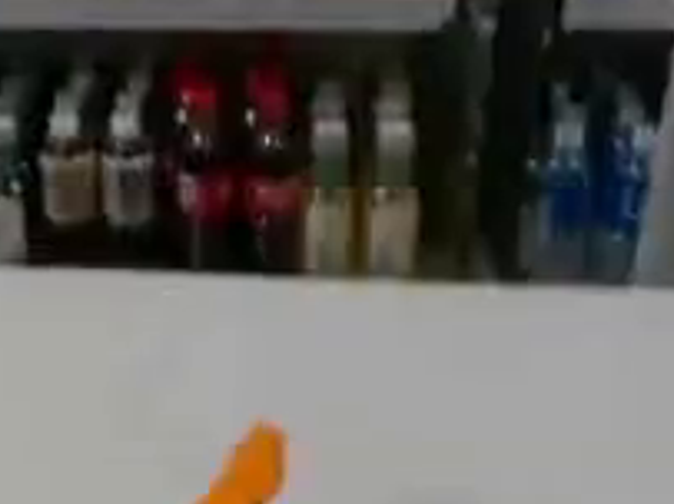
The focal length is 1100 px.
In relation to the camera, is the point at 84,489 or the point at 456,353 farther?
the point at 456,353

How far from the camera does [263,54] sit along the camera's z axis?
1289 millimetres

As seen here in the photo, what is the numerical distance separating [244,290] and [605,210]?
0.852 meters

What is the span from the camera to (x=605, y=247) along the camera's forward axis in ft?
4.036

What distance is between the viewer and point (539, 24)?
3.382 ft

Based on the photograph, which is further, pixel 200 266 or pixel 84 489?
pixel 200 266

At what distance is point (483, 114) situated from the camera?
1.073 metres

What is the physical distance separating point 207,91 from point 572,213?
0.411 meters

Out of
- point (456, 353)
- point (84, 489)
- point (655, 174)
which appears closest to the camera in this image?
point (84, 489)

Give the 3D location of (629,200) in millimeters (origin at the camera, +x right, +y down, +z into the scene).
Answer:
(304, -52, 1204)

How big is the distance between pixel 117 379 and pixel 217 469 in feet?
0.203

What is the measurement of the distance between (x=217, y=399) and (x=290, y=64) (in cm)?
95.3

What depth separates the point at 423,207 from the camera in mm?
1245

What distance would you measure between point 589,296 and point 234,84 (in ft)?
2.801

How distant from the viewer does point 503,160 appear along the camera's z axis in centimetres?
109.6

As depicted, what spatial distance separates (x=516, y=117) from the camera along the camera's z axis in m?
1.069

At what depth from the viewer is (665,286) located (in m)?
1.040

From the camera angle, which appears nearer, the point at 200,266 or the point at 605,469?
the point at 605,469

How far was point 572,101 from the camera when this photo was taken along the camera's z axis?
1.278 metres

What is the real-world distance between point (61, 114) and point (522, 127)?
1.634ft

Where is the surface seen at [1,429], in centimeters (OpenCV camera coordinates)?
(-10.9, 5.7, 34.5)

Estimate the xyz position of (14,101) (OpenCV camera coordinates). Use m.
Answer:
(-0.368, -0.172, 1.233)

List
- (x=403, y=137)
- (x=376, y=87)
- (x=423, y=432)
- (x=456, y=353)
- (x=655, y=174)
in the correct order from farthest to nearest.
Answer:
(x=376, y=87) → (x=403, y=137) → (x=655, y=174) → (x=456, y=353) → (x=423, y=432)
